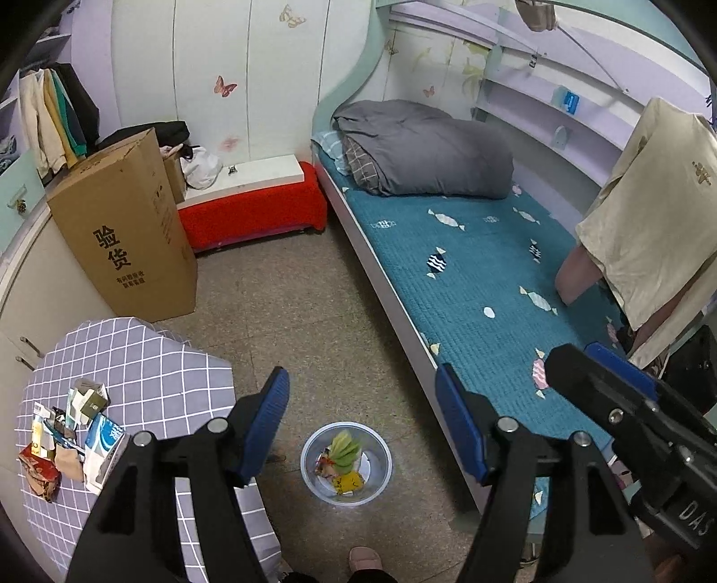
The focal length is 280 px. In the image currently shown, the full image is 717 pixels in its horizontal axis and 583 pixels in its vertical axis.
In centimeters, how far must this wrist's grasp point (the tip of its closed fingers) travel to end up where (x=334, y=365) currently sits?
100.5

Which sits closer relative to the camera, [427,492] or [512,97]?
[427,492]

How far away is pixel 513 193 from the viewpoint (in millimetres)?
1377

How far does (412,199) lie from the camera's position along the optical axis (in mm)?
1156

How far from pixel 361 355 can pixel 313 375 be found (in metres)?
0.220

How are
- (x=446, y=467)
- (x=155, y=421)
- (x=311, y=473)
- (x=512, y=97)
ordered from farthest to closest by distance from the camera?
(x=512, y=97) > (x=446, y=467) > (x=311, y=473) > (x=155, y=421)

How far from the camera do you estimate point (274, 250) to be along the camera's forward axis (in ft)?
4.863

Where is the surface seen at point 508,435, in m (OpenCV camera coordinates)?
(0.045, 0.041, 0.067)

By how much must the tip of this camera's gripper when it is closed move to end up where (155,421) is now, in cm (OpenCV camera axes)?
(-27.2, 12.7, 13.3)

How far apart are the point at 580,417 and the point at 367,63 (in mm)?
1849

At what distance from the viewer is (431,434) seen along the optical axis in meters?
0.944

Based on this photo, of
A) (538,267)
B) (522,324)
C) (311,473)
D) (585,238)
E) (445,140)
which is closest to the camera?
(585,238)

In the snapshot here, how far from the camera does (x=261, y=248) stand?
148.0 centimetres

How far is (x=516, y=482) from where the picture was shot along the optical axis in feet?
0.164

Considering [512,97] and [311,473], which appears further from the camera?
[512,97]

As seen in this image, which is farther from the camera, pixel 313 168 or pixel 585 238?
pixel 313 168

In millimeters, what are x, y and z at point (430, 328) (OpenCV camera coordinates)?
(192, 80, 739)

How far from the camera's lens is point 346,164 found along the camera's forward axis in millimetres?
1233

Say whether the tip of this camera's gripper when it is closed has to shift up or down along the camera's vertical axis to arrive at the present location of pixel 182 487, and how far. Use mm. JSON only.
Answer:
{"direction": "down", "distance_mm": 191}

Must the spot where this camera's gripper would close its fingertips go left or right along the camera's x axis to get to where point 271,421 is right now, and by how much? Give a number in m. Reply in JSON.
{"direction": "left", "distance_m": 0.033}

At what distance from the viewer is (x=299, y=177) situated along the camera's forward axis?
4.238 feet

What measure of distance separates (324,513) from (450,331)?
74.3 cm

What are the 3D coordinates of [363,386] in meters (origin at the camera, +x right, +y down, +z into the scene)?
(0.011, 0.342, 1.054)

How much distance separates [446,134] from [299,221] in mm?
890

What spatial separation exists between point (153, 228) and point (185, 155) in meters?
0.523

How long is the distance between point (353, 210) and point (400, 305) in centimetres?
49.0

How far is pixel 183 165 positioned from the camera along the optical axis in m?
1.041
